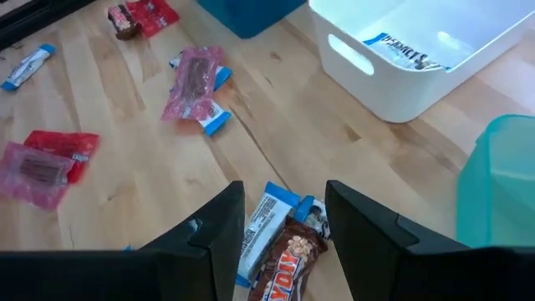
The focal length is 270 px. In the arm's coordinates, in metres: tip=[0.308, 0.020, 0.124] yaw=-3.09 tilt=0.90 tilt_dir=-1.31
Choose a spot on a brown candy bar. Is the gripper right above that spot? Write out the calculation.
Brown candy bar: pixel (299, 245)
Going straight down, the gripper lands at: (318, 247)
Error right in the picture ~ -0.014 m
Error up in the picture ~ 0.001 m
Picture right, in the arm's axes = (cos(yaw), sin(yaw)) = (cos(-3.09), sin(-3.09)) = (-0.999, -0.052)
Picture up, in the arm's axes = (-sin(yaw), cos(yaw)) = (0.052, -0.999)
Move = error right * picture right + error up * picture up = -0.014 * (-0.999, -0.052) + 0.001 * (0.052, -0.999) = (0.014, 0.000) m
Target = tip + move = (0.308, 0.020) + (0.014, 0.000) = (0.322, 0.020) m
Length of the move = sqrt(0.014**2 + 0.000**2) = 0.014 m
Lined up (within 0.02 m)? 0.014 < 0.02, so yes
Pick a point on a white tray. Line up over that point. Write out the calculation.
White tray: pixel (396, 90)
Going straight down, the gripper lands at: (318, 247)
Error right in the picture ~ 0.077 m
Error up in the picture ~ 0.115 m
Picture right, in the arm's axes = (cos(yaw), sin(yaw)) = (cos(-3.09), sin(-3.09)) = (-0.999, -0.052)
Picture up, in the arm's axes = (-sin(yaw), cos(yaw)) = (0.052, -0.999)
Move = error right * picture right + error up * picture up = 0.077 * (-0.999, -0.052) + 0.115 * (0.052, -0.999) = (-0.071, -0.119) m
Target = tip + move = (0.308, 0.020) + (-0.071, -0.119) = (0.237, -0.099) m
Length of the move = sqrt((-0.071)**2 + (-0.119)**2) = 0.139 m
Lined up to begin with (within 0.02 m)? 0.139 >= 0.02, so no
